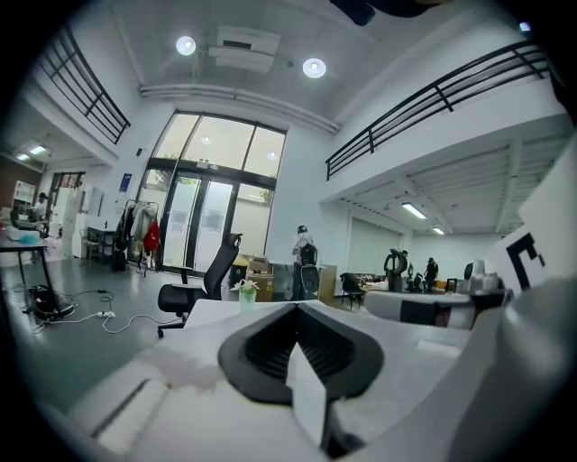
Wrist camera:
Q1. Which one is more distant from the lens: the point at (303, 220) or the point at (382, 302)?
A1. the point at (303, 220)

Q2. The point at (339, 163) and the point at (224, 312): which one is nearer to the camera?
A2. the point at (224, 312)

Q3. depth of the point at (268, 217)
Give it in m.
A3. approximately 3.20 m

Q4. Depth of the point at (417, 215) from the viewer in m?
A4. approximately 2.44 m

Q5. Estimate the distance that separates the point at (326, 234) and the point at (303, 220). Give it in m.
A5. approximately 0.69 m

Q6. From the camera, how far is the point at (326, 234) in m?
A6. approximately 3.29 m

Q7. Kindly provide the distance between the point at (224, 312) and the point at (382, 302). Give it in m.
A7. approximately 0.62 m

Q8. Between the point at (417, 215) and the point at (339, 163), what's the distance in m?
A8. approximately 2.18 m

